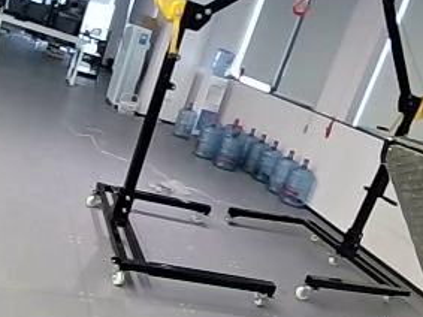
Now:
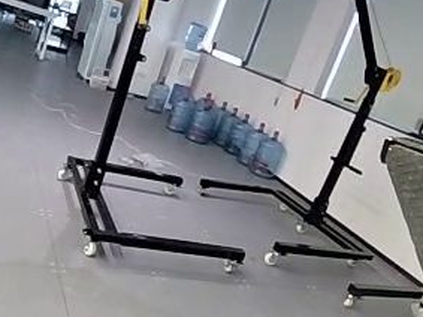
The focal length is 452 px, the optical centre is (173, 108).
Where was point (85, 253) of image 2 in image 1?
[114, 282]
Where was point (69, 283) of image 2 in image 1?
[97, 312]
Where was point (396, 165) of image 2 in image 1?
on the gripper
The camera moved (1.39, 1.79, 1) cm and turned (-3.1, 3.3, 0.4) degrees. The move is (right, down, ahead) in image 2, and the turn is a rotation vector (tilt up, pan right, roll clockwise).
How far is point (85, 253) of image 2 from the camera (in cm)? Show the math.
In image 1: (114, 282)
Lens distortion: small
Without the rotation = (114, 282) rotated by (3.1, -3.3, -0.4) degrees = (90, 256)
Parallax in x = 90 − 85 = 5 px, too small to triangulate
Estimated depth ≈ 199.8 cm
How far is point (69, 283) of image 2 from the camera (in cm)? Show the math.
In image 1: (97, 312)
Lens distortion: small
Without the rotation = (97, 312) rotated by (3.1, -3.3, -0.4) degrees = (73, 286)
Parallax in x = 73 − 69 = 4 px, too small to triangulate
Estimated depth ≈ 176.7 cm
